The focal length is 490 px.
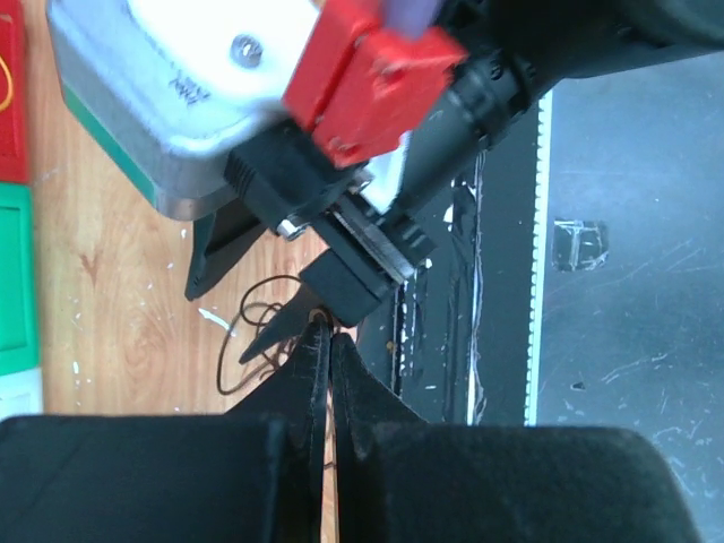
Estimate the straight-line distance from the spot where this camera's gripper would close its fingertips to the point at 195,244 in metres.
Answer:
0.089

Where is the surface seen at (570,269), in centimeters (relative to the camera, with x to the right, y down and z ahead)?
(18.5, -0.1, 44.6)

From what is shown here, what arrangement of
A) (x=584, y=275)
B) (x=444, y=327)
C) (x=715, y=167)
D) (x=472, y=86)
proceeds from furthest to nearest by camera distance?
(x=715, y=167), (x=584, y=275), (x=444, y=327), (x=472, y=86)

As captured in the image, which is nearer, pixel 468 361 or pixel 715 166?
pixel 468 361

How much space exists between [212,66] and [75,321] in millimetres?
329

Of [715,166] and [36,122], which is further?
[715,166]

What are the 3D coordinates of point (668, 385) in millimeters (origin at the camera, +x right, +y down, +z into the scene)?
(291, 109, 479)

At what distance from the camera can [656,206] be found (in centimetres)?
46.9

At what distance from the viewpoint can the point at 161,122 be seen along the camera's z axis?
0.256 ft

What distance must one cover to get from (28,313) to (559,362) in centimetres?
42.2

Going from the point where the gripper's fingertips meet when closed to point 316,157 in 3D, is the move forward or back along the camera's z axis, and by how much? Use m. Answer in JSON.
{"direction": "back", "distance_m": 0.053}

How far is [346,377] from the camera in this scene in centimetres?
10.1

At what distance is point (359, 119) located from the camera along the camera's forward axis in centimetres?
8.5

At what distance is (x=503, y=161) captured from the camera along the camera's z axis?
0.425 m

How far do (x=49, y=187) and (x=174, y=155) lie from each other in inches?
12.64

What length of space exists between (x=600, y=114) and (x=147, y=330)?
0.428 m

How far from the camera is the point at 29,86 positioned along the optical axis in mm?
329

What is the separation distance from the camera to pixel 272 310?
0.380 meters

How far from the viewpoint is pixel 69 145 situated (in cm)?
33.7

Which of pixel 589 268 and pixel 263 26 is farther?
pixel 589 268

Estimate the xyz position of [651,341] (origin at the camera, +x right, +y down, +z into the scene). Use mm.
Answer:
(270, 65, 472)

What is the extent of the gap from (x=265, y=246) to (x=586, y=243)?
0.286m

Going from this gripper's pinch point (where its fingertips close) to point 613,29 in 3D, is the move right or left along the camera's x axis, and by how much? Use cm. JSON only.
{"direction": "right", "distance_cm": 6.1}

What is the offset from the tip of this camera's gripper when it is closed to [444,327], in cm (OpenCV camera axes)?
(7.9, 2.7, 27.0)

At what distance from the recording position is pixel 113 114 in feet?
0.274

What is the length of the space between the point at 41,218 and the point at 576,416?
0.472m

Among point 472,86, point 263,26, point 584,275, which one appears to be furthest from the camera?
point 584,275
